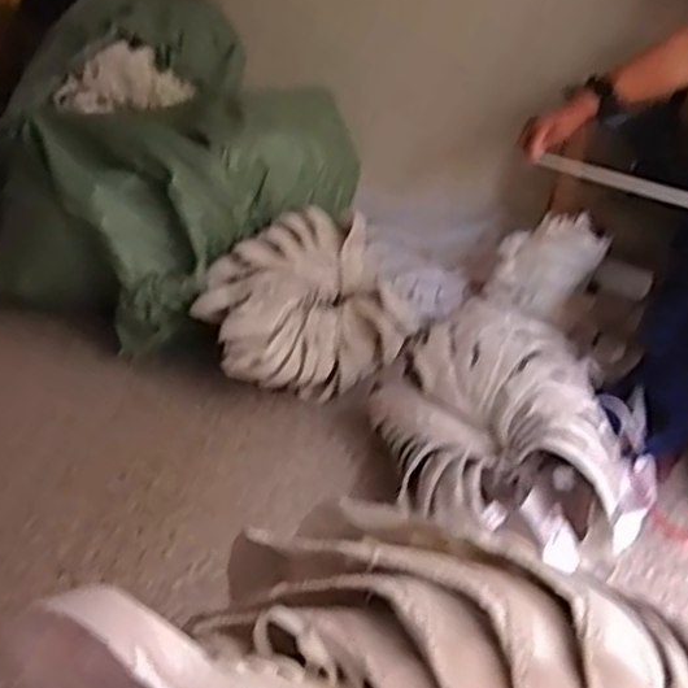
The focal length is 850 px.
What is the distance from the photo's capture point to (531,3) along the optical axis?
2329 millimetres

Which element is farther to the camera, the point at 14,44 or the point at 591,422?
the point at 14,44

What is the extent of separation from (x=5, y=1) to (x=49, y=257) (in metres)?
0.886

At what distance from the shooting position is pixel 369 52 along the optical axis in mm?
2354

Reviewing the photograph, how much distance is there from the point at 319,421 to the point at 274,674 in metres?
1.087

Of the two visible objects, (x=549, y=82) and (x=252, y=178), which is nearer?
(x=252, y=178)

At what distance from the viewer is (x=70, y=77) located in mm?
1712

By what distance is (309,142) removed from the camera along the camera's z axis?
1.587 m

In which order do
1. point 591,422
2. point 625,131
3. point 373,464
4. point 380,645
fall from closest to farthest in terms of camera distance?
point 380,645 → point 591,422 → point 373,464 → point 625,131

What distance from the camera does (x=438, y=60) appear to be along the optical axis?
7.848 ft

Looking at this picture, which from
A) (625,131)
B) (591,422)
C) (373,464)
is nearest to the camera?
(591,422)

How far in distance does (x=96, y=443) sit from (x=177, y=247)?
14.19 inches

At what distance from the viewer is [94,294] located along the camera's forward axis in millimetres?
1561

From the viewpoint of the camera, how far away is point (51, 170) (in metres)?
1.417

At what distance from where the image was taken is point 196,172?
1.447 meters

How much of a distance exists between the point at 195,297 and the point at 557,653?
3.724 feet

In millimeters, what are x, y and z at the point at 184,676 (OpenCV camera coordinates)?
(-65, 135, 348)

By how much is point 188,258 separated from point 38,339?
0.352 metres

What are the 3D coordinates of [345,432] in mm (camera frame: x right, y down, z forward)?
(2, 152, 1470)

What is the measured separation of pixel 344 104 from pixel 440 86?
28.1 centimetres

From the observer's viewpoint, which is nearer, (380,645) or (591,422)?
(380,645)

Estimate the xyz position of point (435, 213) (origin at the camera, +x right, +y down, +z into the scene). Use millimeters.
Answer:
(275, -396, 2578)

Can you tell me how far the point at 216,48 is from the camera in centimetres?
185.0
